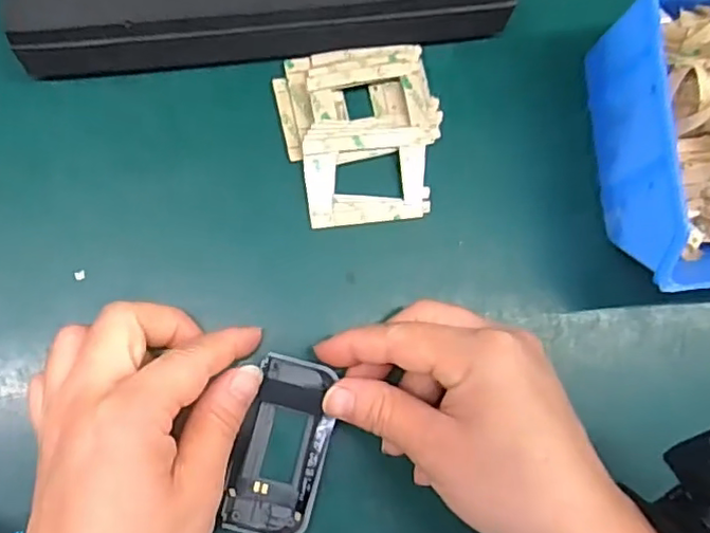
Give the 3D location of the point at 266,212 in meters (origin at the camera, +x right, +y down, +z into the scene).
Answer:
(-0.042, -0.024, 0.293)

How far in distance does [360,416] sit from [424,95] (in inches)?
6.03

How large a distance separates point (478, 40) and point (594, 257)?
0.393 feet

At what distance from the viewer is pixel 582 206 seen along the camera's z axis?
0.319 metres

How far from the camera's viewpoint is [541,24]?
331 millimetres

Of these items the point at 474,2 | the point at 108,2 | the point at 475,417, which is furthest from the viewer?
the point at 474,2

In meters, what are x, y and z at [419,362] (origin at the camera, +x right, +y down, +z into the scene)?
(0.024, 0.037, 0.243)

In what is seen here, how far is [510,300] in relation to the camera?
0.994 ft

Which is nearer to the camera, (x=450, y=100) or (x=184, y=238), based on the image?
(x=184, y=238)

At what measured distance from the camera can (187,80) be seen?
0.299 metres

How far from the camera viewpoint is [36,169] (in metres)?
0.285

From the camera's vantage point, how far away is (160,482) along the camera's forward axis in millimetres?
208

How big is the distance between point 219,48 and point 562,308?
19.6cm

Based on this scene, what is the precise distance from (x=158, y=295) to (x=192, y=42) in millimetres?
111

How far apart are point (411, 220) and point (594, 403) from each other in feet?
0.402

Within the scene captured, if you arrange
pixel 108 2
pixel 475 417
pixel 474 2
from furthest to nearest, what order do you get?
pixel 474 2 → pixel 108 2 → pixel 475 417

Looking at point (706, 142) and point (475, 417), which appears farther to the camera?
point (706, 142)

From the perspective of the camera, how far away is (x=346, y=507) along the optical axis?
0.905ft

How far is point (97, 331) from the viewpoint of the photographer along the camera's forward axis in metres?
0.237

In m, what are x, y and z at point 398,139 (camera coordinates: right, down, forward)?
(0.019, -0.058, 0.301)

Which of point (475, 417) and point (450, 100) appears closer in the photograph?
point (475, 417)

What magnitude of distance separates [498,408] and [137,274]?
6.43 inches

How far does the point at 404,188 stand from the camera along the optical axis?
300 millimetres
